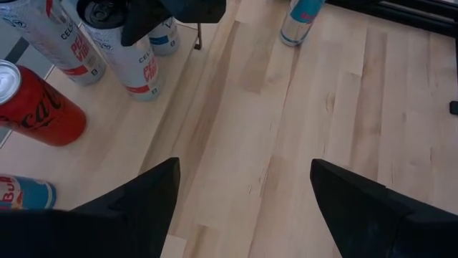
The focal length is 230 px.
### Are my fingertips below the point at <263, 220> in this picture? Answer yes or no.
no

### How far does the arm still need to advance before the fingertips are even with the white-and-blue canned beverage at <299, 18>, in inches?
13.6 in

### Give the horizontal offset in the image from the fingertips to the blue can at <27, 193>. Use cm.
24.0 cm left

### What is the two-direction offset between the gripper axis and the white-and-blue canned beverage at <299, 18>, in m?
0.108 m right and 0.103 m up

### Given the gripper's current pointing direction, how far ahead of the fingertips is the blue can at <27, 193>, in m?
0.122 m

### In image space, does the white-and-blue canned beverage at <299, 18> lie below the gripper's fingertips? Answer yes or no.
no

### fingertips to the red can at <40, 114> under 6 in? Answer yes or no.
no

